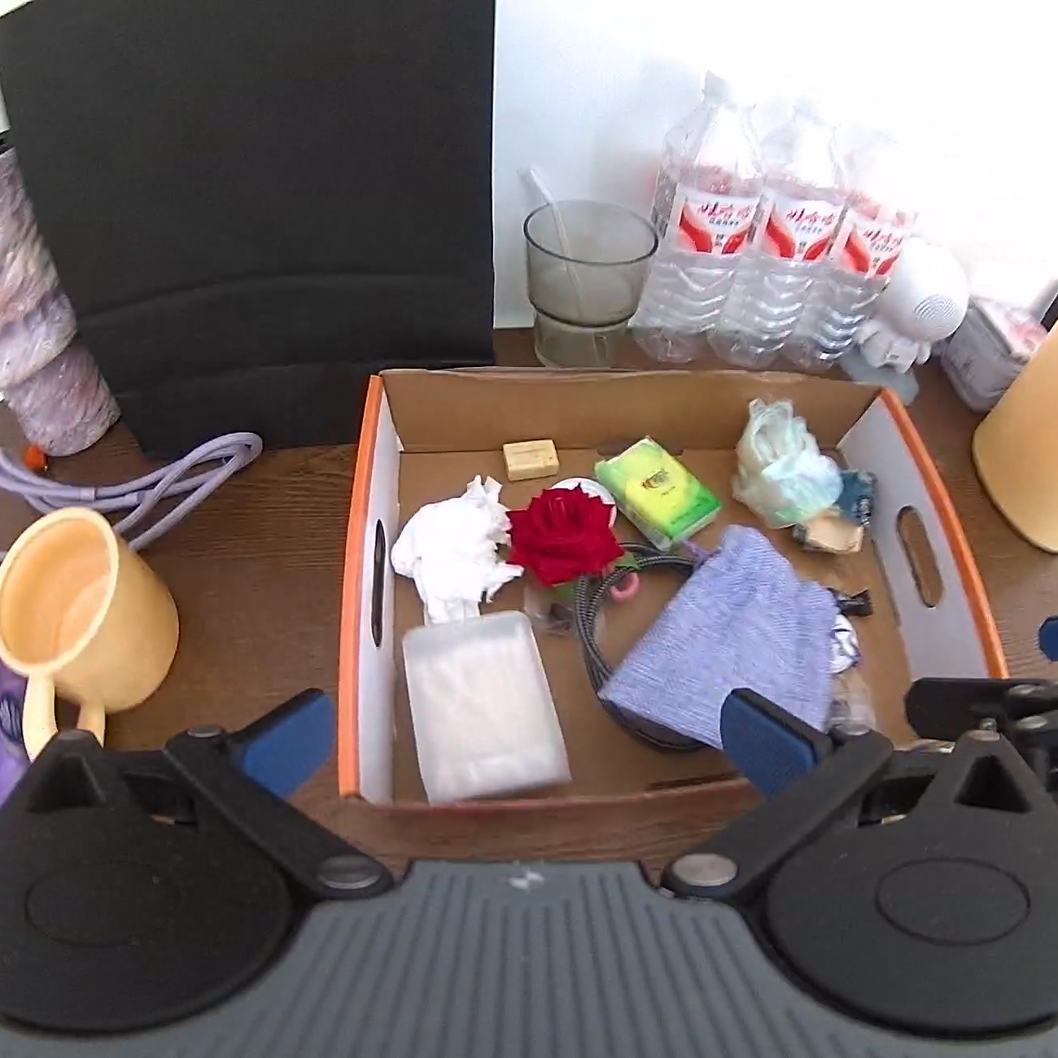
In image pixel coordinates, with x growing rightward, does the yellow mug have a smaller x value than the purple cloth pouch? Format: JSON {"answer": "yes"}
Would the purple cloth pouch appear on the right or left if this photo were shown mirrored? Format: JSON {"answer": "left"}
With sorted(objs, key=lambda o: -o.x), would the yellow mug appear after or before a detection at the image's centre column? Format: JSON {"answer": "after"}
